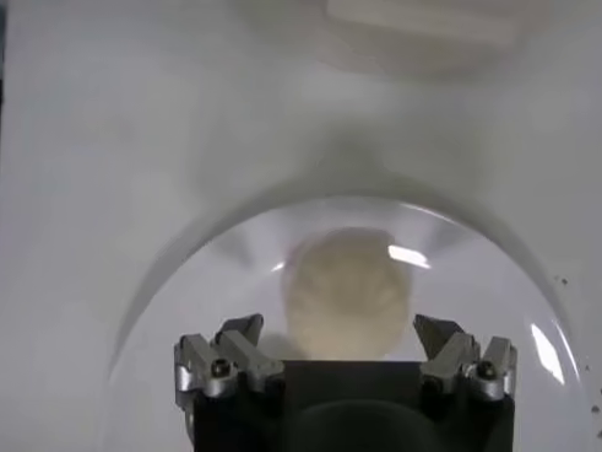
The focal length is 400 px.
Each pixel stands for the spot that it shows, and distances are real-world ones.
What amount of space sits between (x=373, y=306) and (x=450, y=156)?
119 mm

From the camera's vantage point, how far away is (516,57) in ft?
0.940

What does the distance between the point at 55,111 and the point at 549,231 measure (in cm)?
35.7

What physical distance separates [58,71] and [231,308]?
20.1cm

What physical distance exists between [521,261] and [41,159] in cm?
34.1

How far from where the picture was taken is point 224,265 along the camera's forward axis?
0.851 ft

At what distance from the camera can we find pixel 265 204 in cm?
27.8

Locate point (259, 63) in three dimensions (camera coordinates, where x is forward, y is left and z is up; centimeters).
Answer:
(28.4, 2.9, 11.4)

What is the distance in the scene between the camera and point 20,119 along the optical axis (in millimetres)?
281

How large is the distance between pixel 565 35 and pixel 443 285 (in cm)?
21.0

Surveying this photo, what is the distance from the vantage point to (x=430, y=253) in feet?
0.873

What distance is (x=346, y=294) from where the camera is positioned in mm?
269

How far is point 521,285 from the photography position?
26.5 centimetres

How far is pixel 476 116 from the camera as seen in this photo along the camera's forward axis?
0.930 feet

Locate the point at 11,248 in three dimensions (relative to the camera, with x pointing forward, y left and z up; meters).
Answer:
(0.275, 0.192, -0.015)

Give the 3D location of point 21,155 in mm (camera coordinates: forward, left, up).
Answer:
(279, 189, 48)

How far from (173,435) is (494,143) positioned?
0.297 meters

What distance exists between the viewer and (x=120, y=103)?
282 millimetres
